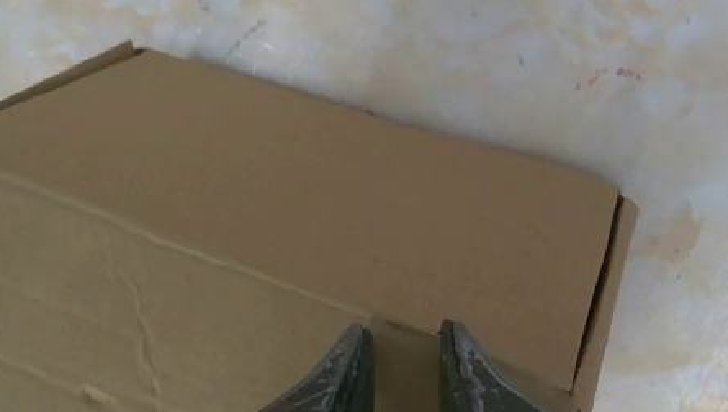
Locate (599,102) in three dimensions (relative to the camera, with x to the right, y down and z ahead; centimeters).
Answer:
(7.7, -3.4, 22.8)

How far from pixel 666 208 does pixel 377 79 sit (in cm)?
10.8

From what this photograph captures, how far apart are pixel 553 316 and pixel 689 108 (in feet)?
0.331

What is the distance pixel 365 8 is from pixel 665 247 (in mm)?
131

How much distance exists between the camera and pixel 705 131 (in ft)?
0.713

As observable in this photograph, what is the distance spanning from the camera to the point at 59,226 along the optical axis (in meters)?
0.175

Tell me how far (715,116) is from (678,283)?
55 millimetres

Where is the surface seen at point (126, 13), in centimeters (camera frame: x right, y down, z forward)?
(-9.0, -7.4, 28.3)

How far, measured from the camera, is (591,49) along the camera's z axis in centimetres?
22.7

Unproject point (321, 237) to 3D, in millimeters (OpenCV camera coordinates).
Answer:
(-10, 8, 177)

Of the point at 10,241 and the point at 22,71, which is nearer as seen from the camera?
the point at 10,241

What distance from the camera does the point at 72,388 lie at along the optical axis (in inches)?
6.19

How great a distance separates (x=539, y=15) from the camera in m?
0.232

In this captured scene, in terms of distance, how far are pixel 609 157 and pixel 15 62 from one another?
0.238 meters

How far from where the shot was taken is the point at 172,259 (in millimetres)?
167

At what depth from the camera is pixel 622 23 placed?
22.4 cm

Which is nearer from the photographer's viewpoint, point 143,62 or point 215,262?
point 215,262

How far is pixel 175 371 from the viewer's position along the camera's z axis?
156mm

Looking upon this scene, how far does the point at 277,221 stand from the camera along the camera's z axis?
7.11 inches

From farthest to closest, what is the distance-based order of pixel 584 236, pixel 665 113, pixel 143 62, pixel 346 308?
pixel 143 62 → pixel 665 113 → pixel 584 236 → pixel 346 308

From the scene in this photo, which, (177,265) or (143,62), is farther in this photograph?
(143,62)

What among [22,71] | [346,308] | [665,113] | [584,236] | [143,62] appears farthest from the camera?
[22,71]
